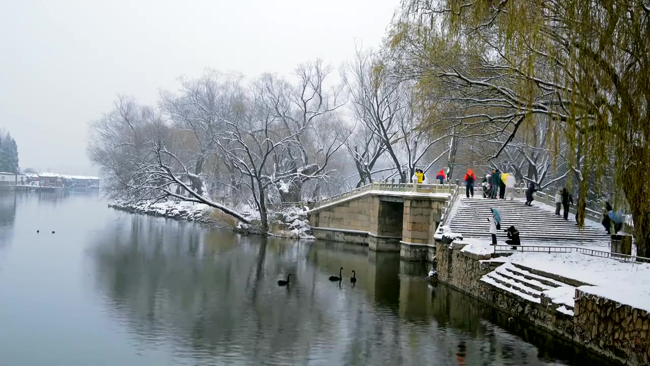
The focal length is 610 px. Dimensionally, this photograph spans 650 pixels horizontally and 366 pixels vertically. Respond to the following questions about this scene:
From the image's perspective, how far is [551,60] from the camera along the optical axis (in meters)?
13.4

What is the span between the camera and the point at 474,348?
46.4 feet

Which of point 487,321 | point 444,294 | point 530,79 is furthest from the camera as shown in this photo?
point 444,294

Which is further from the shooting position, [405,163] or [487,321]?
[405,163]

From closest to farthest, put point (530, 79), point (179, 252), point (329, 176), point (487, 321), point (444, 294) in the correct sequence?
point (530, 79), point (487, 321), point (444, 294), point (179, 252), point (329, 176)

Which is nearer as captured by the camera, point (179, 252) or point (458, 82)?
point (458, 82)

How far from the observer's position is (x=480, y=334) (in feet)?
50.6

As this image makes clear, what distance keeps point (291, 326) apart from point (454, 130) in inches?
425

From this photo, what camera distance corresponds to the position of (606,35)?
12250 mm

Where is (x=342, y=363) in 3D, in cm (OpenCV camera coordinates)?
(37, 381, 1286)

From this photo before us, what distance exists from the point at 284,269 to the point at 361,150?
2952 cm

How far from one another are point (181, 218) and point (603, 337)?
41437mm

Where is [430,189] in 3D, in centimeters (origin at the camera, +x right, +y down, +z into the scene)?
(507, 33, 2923)

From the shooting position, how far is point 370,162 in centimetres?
4231

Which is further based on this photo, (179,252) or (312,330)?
(179,252)

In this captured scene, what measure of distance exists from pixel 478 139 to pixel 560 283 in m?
16.9

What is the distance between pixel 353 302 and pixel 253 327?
4.73m

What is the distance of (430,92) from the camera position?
69.2ft

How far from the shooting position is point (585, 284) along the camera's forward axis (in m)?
14.0

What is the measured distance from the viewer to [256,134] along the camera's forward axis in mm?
45469

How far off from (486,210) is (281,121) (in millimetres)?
24129

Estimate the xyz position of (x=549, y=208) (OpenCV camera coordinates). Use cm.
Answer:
(992, 111, 2686)

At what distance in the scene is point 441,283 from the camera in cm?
2270
